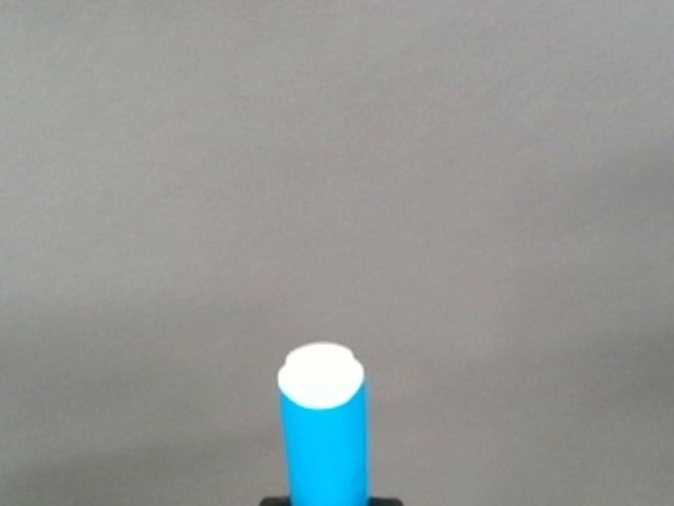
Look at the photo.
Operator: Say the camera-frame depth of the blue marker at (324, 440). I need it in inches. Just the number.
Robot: 5.2
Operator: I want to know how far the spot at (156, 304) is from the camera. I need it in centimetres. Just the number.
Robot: 30.3
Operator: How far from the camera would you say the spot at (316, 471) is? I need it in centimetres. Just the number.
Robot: 13.6
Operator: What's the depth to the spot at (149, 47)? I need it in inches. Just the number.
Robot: 11.2
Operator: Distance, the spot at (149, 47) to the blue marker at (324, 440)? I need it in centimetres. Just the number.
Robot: 19.9
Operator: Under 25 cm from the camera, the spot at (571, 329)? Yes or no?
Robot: no
